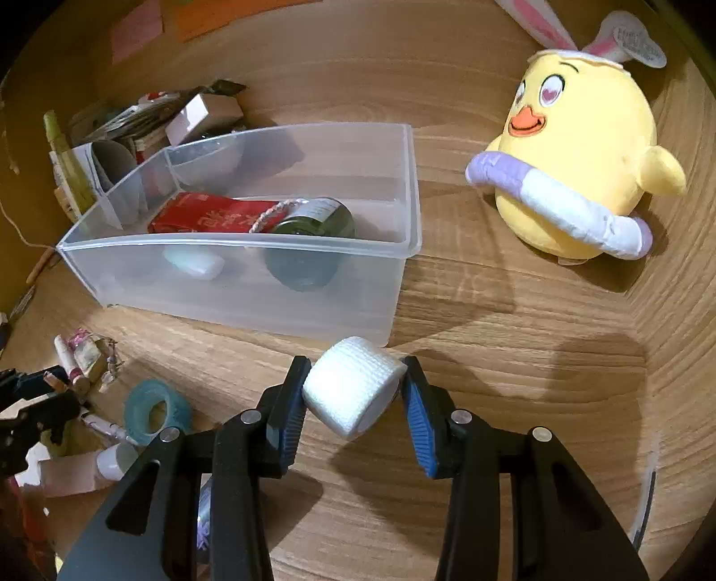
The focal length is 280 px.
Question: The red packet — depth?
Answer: From where the picture was taken, the red packet is about 21.8 centimeters away.

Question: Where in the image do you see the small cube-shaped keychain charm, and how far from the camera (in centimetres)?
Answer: I can't answer that: there isn't a small cube-shaped keychain charm in the photo.

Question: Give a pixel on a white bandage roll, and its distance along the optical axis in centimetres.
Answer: (354, 387), 9.0 centimeters

